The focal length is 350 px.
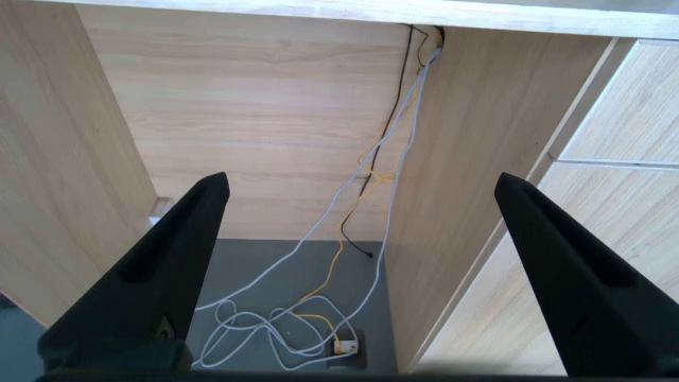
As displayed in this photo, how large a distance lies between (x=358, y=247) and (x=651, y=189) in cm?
94.5

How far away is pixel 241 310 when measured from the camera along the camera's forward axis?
1.125m

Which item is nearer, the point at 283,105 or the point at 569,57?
the point at 569,57

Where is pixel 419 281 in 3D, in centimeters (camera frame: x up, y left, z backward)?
(-19.4, -18.7, -84.8)

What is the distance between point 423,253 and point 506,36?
0.480 metres

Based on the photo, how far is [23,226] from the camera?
637mm

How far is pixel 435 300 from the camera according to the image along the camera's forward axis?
739mm

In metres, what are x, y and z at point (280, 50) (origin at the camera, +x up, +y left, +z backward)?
(0.336, 0.134, -0.809)

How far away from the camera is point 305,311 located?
1128mm

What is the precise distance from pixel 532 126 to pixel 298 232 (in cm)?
95.0

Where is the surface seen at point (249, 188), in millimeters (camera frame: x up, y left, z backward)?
(34, 279, -1113)

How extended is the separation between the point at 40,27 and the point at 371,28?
24.74 inches

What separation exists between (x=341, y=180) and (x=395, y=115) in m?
0.272

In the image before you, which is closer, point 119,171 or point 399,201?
point 119,171

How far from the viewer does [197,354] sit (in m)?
1.063

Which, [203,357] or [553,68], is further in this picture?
[203,357]

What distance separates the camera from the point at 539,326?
0.674 meters

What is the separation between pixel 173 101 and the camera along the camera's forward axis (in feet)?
2.943

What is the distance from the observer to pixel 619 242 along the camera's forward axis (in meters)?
0.462

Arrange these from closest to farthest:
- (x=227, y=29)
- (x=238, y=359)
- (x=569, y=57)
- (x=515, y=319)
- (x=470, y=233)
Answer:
(x=569, y=57) < (x=470, y=233) < (x=515, y=319) < (x=227, y=29) < (x=238, y=359)

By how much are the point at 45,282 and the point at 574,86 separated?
35.70 inches

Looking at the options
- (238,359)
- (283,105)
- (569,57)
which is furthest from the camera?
(238,359)

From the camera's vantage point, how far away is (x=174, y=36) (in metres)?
0.786
